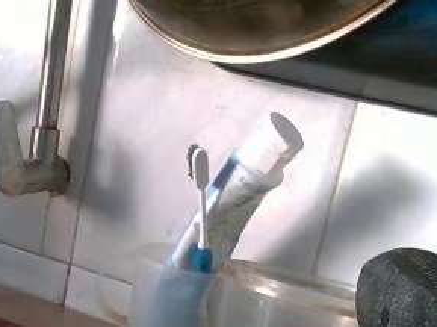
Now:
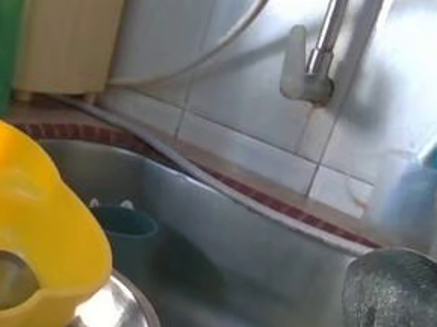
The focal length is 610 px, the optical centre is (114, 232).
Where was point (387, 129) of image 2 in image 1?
[137, 217]
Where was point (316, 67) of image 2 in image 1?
[41, 149]
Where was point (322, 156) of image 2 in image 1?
[72, 255]
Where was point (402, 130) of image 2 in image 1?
[153, 218]
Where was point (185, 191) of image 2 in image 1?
out of view
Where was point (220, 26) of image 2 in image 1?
out of view
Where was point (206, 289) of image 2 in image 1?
out of view
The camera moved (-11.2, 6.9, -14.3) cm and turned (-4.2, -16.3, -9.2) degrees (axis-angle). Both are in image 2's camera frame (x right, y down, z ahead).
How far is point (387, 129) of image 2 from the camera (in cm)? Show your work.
Same point in image 1: (137, 217)
Lens distortion: small
Without the rotation = (137, 217) rotated by (4.2, 16.3, 9.2) degrees = (323, 189)
Shift in x = 323 − 387 = -64 px
Pixels from centre = 323 − 114 = 209 px
Depth = (focal length × move right − pixels from centre × move ahead) ÷ shift = (610 × (-11.2) − 209 × (-14.3)) ÷ (-64) = (-6832 − (-2988.7)) ÷ (-64) = -3843.3 ÷ (-64) = 60.1 cm
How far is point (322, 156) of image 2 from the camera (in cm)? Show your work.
Same point in image 1: (72, 255)
Lens distortion: small
Without the rotation = (72, 255) rotated by (4.2, 16.3, 9.2) degrees = (247, 217)
Shift in x = 247 − 322 = -75 px
Pixels from centre = 247 − 114 = 133 px
Depth = (focal length × move right − pixels from centre × move ahead) ÷ shift = (610 × (-11.2) − 133 × (-14.3)) ÷ (-75) = (-6832 − (-1901.9)) ÷ (-75) = -4930.1 ÷ (-75) = 65.7 cm
